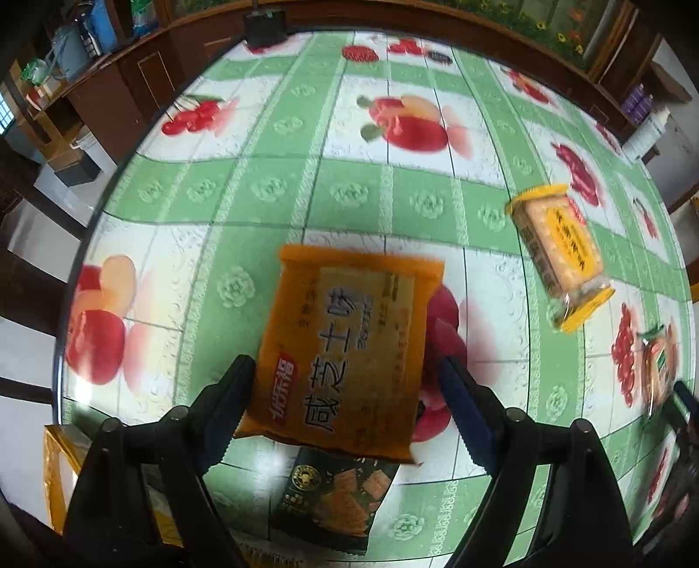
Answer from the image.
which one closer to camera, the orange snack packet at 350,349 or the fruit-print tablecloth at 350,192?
The orange snack packet, it seems.
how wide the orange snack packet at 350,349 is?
I'd estimate 7 centimeters.
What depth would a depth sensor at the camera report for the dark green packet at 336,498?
Looks like 10 centimeters.
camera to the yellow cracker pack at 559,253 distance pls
Around 13 centimeters.
